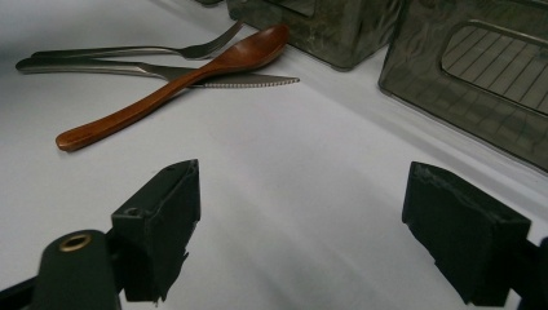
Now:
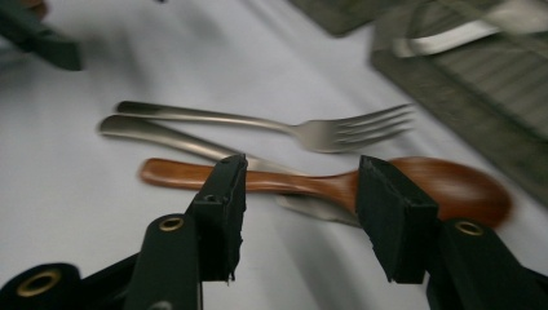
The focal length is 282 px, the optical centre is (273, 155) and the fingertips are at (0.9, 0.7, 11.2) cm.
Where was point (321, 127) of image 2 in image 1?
[198, 48]
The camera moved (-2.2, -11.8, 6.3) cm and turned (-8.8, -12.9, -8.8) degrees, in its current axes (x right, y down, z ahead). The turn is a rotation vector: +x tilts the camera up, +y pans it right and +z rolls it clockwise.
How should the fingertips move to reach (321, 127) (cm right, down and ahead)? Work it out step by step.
In image 1: (198, 48)
Lens distortion: small
With the camera's turn undone = (198, 48) rotated by (8.8, 12.9, 8.8) degrees = (281, -7)
Shift in y = -7 − 127 = -134 px
Pixels from centre = -7 − 155 = -162 px
Depth = (focal length × move down − pixels from centre × move ahead) / shift = (282 × (-11.8) − (-162) × 6.3) / (-134) = (-3327.6 − (-1020.6)) / (-134) = -2307 / (-134) = 17.2 cm
Right of the camera = (x − centre x) × depth / focal length = (321 − 273) × 17.2 / 282 = 2.9 cm
Down from the camera = (y − centre y) × depth / focal length = (127 − 155) × 17.2 / 282 = -1.7 cm
Offset = (right, down, depth) − fingertips = (2.9, -1.7, 17.2) − (0.9, 0.7, 11.2) = (2.0, -2.4, 6.0) cm
If I closed now, would that point be between the fingertips? no
